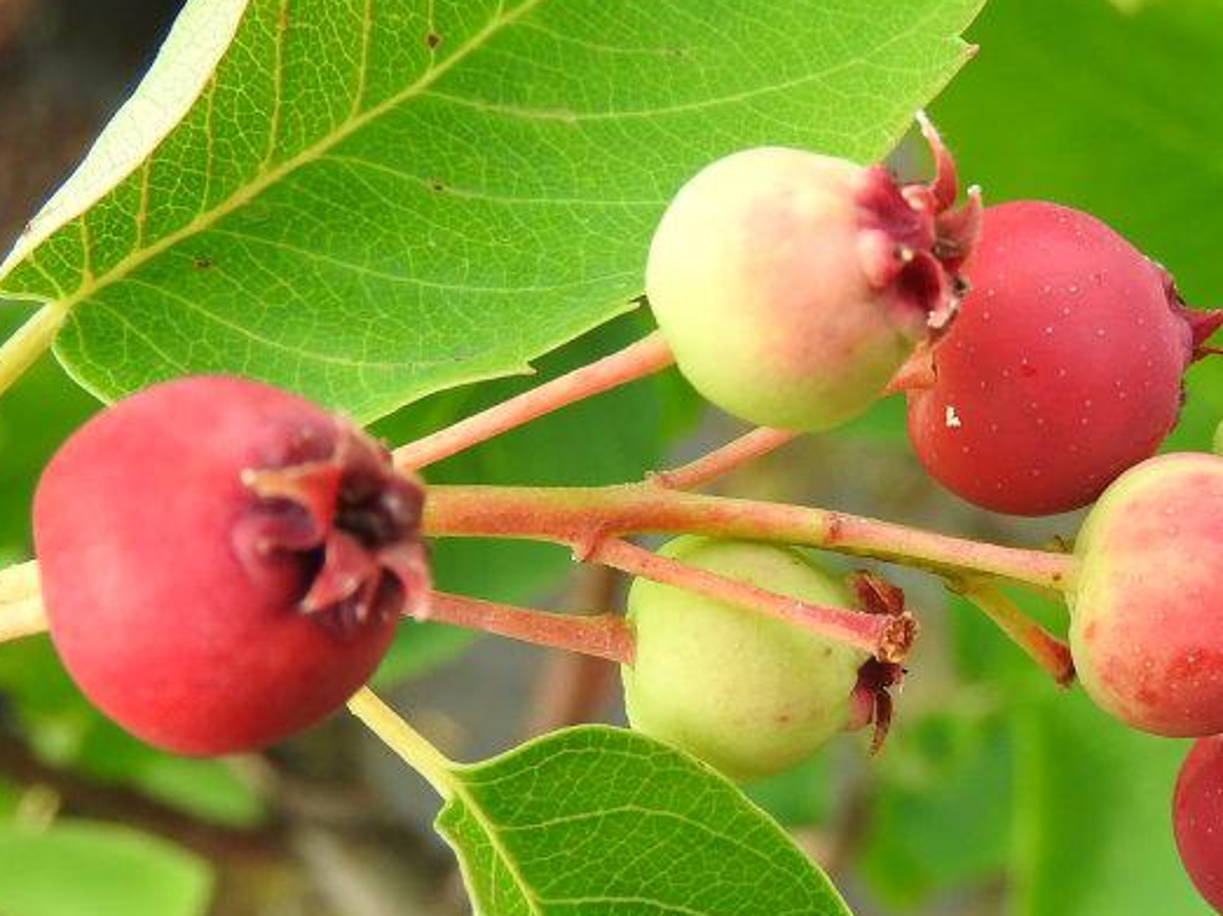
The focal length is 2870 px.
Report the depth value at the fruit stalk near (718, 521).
82 millimetres
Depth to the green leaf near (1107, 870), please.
147 millimetres
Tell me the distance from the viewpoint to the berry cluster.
80 millimetres
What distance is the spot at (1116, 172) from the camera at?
135 millimetres
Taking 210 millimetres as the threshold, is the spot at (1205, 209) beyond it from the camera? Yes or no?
no
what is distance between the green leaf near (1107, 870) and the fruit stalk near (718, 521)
70 millimetres
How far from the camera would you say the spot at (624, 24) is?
87 millimetres
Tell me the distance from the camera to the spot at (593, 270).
88 millimetres
